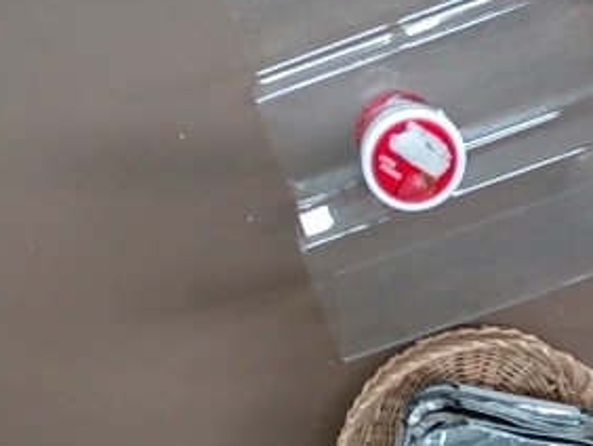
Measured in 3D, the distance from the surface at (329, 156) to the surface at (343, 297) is eleven centimetres.
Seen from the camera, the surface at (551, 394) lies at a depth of sixty-one centimetres.
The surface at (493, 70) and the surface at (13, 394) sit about forty-three centimetres from each other.
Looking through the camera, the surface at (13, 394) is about sixty-five centimetres away.
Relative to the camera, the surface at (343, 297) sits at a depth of fifty-three centimetres.
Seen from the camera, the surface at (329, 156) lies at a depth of fifty-nine centimetres.
